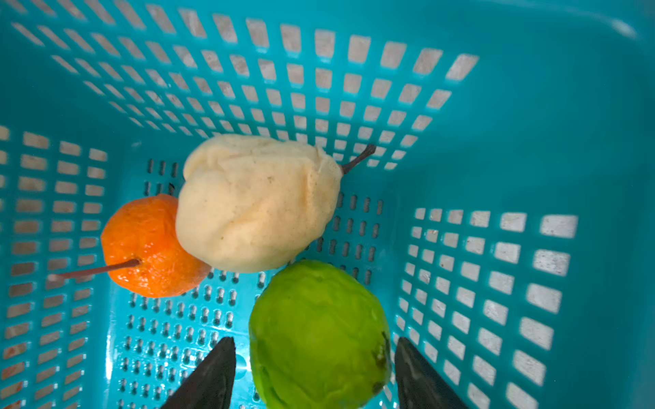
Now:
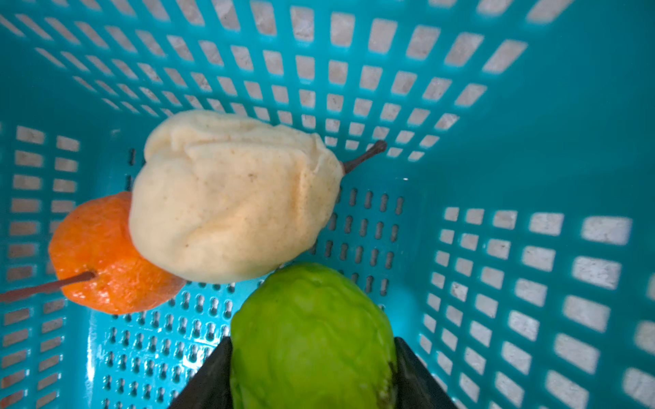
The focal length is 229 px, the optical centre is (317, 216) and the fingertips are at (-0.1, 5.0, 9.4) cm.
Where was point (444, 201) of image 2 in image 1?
[416, 202]
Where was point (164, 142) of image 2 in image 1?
[202, 160]
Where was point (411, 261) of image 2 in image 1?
[390, 254]
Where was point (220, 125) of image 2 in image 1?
[243, 143]
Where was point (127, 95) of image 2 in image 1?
[152, 116]
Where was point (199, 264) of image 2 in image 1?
[232, 252]
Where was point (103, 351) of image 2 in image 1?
[121, 338]
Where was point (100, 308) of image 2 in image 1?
[139, 291]
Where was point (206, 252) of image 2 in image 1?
[238, 240]
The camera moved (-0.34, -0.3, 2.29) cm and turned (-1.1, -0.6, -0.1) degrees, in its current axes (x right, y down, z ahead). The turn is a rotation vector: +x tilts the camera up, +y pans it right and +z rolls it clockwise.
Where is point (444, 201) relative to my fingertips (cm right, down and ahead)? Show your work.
Match in image 1: (416, 202)
Lens distortion: small
With the camera's turn undone = (416, 202) rotated by (1.1, 0.6, 0.1) degrees = (419, 198)
Shift in x = 419 - 444 = -25 px
Pixels from centre = 419 - 317 = 102 px
Depth = (focal length * move right - pixels from centre * move ahead) / shift = (229 * (-0.34) - 102 * 2.29) / (-25) = (-77.86 - 233.58) / (-25) = -311.44 / (-25) = 12.5 cm
Right of the camera = (x - centre x) * depth / focal length = (444 - 317) * 12.5 / 229 = 6.9 cm
Down from the camera = (y - centre y) * depth / focal length = (201 - 216) * 12.5 / 229 = -0.8 cm
Offset = (right, down, depth) - fingertips = (6.9, -0.8, 12.5) - (-0.1, 5.0, 9.4) = (7.0, -5.8, 3.1) cm
Is that point where the fingertips would close? no
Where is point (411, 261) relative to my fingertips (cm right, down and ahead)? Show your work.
Match in image 1: (390, 254)
Lens distortion: small
With the camera's turn undone = (390, 254) rotated by (1.1, 0.6, 0.1) degrees = (392, 250)
Shift in x = 392 - 411 = -19 px
Pixels from centre = 392 - 317 = 75 px
Depth = (focal length * move right - pixels from centre * move ahead) / shift = (229 * (-0.34) - 75 * 2.29) / (-19) = (-77.86 - 171.75) / (-19) = -249.61 / (-19) = 13.1 cm
Right of the camera: about 5.5 cm
Down from the camera: about 2.4 cm
Offset = (right, down, depth) - fingertips = (5.5, 2.4, 13.1) - (-0.1, 5.0, 9.4) = (5.6, -2.6, 3.7) cm
Is that point where the fingertips would close? no
